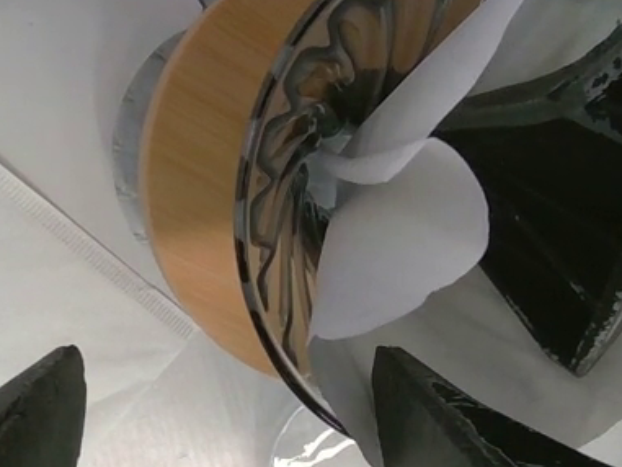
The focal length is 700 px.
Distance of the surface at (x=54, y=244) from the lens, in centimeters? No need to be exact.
Maybe 26 cm.

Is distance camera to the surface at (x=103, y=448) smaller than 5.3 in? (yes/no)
no

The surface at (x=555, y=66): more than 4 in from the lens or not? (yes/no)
yes

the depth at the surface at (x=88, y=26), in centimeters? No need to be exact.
About 26 cm from the camera.

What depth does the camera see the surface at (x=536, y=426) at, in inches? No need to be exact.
Roughly 6 in from the viewpoint.

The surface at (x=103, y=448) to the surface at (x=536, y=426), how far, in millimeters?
They're about 194 mm apart.

